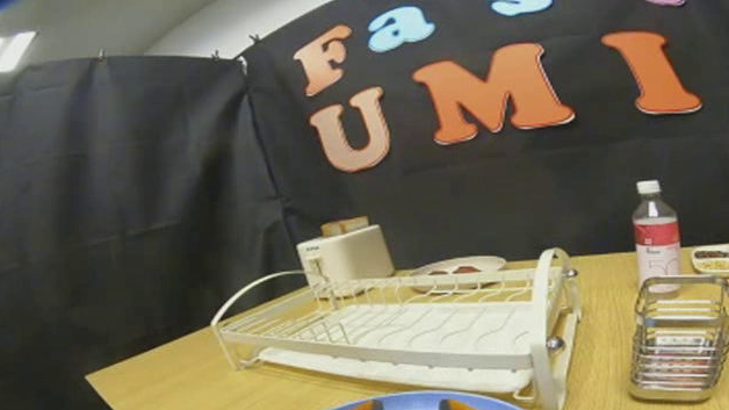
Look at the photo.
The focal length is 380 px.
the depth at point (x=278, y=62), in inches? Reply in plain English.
The distance between the lens and point (x=278, y=62) is 48.8 inches.

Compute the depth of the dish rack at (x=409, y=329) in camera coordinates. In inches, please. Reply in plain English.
Seen from the camera, the dish rack at (x=409, y=329) lies at a depth of 20.6 inches.

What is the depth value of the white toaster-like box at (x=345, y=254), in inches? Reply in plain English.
The camera depth at the white toaster-like box at (x=345, y=254) is 30.9 inches.

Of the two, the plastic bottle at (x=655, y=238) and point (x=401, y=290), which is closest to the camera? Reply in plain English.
Weighing the plastic bottle at (x=655, y=238) against point (x=401, y=290) for camera distance, the nearer is the plastic bottle at (x=655, y=238).

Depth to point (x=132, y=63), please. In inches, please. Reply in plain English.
In camera coordinates, point (x=132, y=63) has a depth of 42.2 inches.

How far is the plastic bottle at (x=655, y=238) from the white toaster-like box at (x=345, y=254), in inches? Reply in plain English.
The plastic bottle at (x=655, y=238) and the white toaster-like box at (x=345, y=254) sit about 22.9 inches from each other.

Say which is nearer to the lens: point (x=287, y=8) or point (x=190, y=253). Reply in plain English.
Comparing how far point (x=287, y=8) and point (x=190, y=253) are from the camera, the nearer is point (x=190, y=253).

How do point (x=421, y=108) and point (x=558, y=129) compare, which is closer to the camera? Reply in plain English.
Measured from the camera, the closer of point (x=421, y=108) and point (x=558, y=129) is point (x=558, y=129).

